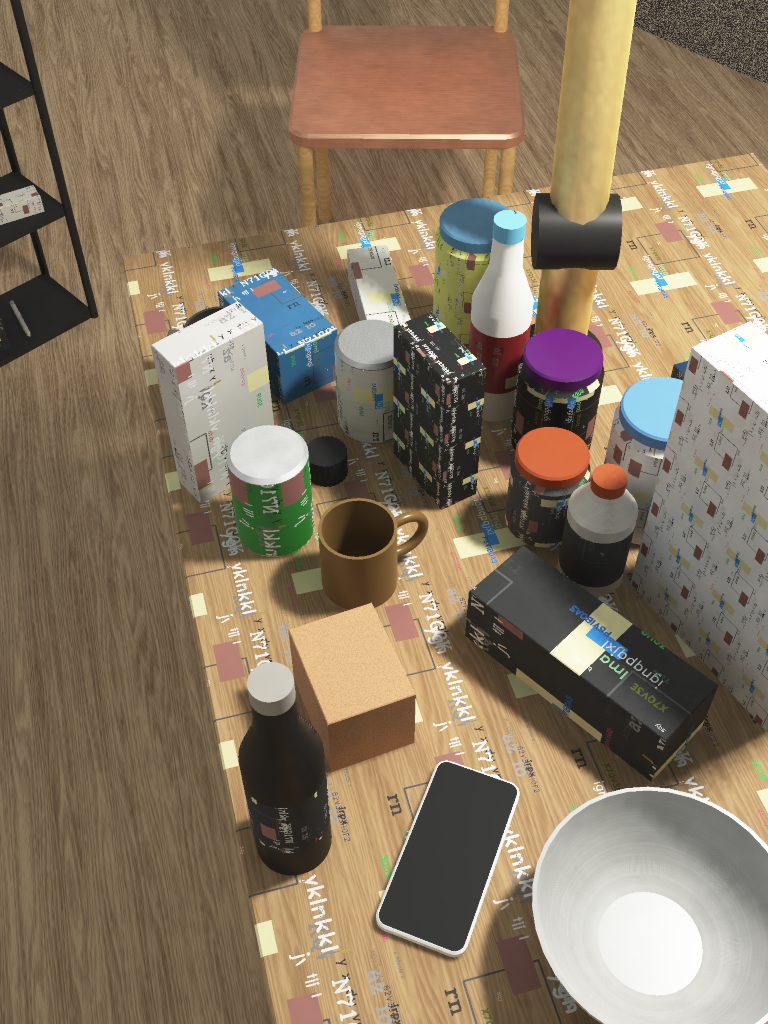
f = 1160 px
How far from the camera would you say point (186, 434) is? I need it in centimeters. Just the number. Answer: 107
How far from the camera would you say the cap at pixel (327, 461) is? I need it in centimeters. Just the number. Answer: 114
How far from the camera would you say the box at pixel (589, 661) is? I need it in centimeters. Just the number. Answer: 94
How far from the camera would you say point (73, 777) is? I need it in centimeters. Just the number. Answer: 178
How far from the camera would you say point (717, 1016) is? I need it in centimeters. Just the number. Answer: 80
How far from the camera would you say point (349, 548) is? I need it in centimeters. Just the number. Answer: 109
